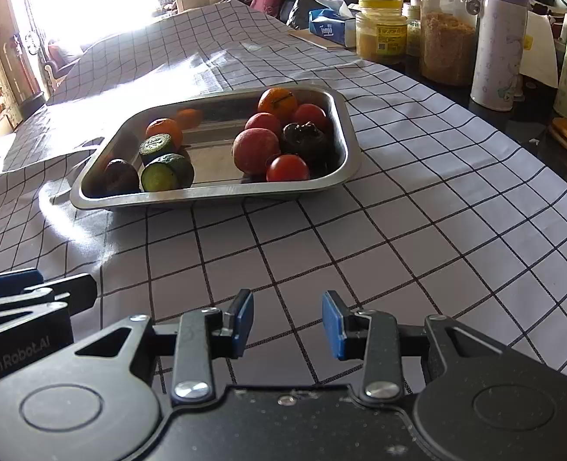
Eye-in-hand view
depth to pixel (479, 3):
11 in
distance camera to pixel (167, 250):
9 in
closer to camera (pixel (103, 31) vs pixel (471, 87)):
pixel (471, 87)
